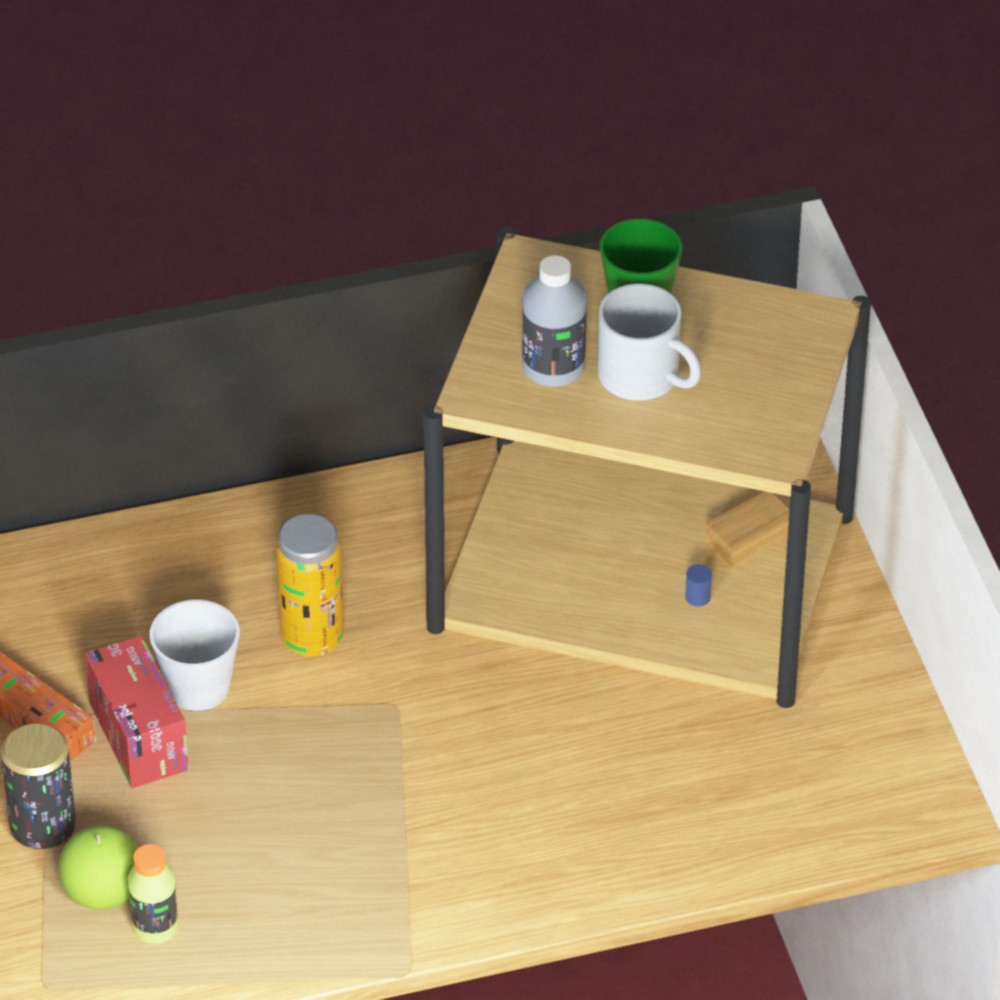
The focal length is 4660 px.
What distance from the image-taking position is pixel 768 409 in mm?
4592

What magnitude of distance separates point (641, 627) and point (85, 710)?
0.576 meters

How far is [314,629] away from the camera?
15.591ft

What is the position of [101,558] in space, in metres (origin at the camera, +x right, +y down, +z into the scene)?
(-0.418, 0.061, 4.883)

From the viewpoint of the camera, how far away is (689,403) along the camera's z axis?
4.598 metres

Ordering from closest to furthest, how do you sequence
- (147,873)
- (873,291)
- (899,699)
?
(147,873), (899,699), (873,291)

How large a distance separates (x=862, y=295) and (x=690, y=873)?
612 mm

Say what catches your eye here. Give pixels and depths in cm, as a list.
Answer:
- mug [642,343]: 454.4 cm
- can [38,786]: 453.3 cm

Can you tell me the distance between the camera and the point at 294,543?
468.8 centimetres

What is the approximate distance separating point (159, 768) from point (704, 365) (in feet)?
2.221

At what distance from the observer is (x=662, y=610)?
15.787 feet

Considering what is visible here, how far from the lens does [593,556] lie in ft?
15.959

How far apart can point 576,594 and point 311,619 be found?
0.286m

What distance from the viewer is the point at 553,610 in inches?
189.43

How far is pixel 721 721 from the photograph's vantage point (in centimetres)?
472.9

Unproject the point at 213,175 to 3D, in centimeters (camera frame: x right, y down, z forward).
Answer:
(-40.5, -45.8, 657.8)

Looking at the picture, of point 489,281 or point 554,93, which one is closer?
point 489,281

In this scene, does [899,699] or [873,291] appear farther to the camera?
[873,291]
